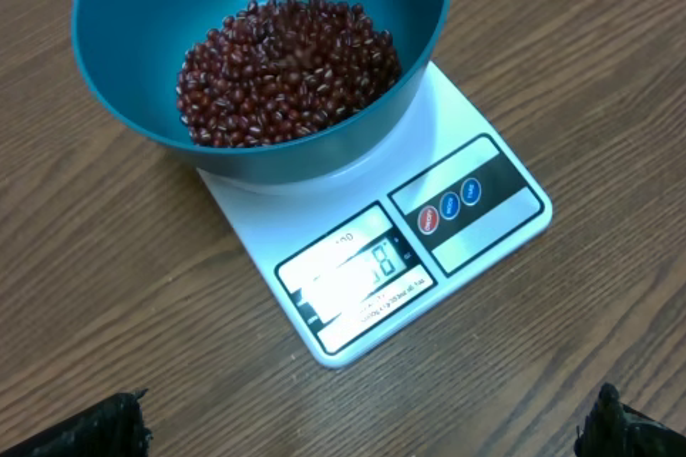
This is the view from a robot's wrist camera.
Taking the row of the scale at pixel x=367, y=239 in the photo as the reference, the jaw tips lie below it.
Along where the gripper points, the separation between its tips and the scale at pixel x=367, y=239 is 15.7 cm.
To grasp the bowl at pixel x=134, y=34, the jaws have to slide left.
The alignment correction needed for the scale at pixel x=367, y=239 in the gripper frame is 0.2 cm left and 2.9 cm down.
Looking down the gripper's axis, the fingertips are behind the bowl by 19.0 cm.
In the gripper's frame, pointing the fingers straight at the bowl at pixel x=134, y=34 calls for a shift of 12.2 cm left and 7.1 cm up.
